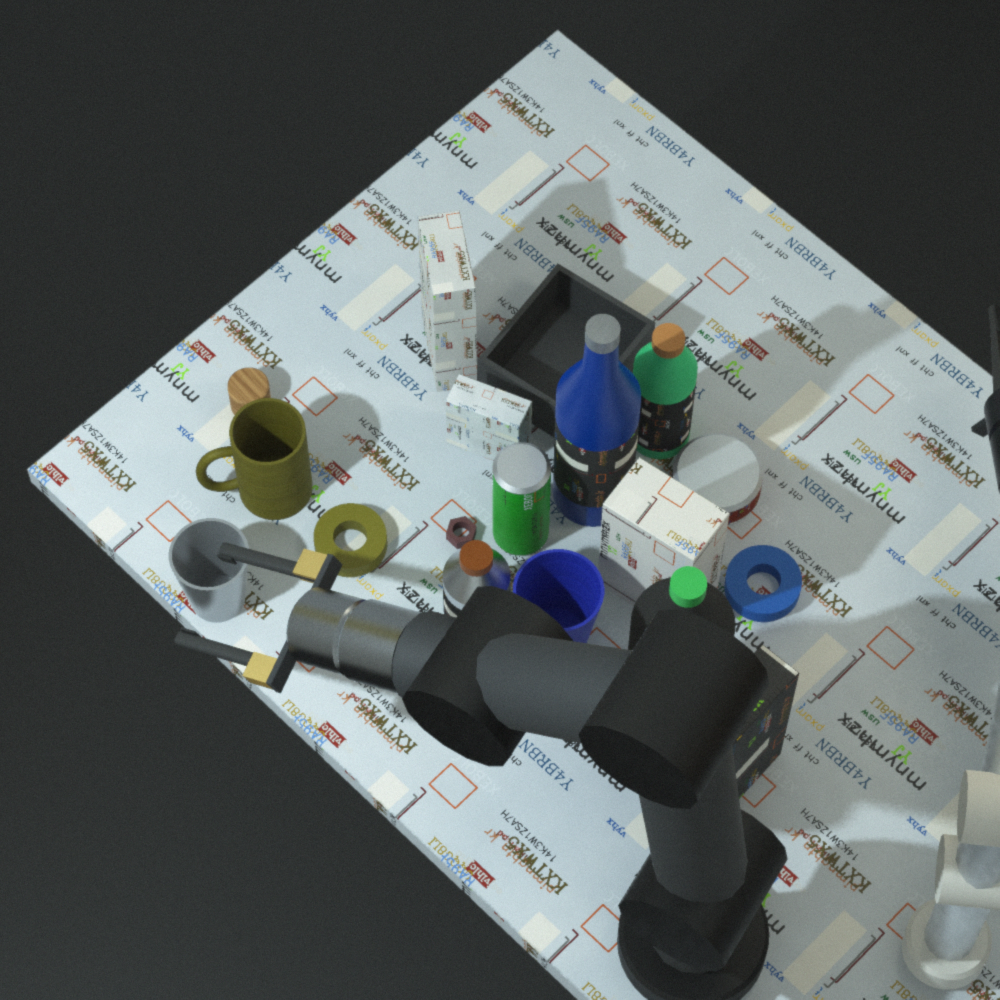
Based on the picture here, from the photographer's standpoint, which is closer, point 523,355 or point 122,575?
point 523,355

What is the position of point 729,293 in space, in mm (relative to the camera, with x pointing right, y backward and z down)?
(226, -2799, -204)

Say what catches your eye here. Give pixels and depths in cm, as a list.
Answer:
- nut (457,525): 267.4 cm
- box (485,418): 264.5 cm

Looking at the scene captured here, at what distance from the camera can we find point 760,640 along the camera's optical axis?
2.627 m

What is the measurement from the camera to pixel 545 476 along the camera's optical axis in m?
2.555

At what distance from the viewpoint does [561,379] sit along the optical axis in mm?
2534

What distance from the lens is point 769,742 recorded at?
2.500m

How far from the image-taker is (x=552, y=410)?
2681mm

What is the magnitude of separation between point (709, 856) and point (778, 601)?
0.452 m

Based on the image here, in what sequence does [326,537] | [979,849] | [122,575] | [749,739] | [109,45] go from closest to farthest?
1. [979,849]
2. [749,739]
3. [326,537]
4. [122,575]
5. [109,45]

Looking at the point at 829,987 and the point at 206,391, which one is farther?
the point at 206,391

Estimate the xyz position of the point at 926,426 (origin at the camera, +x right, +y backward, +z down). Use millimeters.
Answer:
(410, -2731, -71)

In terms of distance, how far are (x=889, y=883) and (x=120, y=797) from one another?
1144mm

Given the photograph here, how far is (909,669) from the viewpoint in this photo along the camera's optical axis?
2614 millimetres

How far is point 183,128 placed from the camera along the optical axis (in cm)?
378.1

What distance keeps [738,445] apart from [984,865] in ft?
1.883

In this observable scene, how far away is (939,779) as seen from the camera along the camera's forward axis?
2.564 metres

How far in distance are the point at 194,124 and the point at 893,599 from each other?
1.498 meters
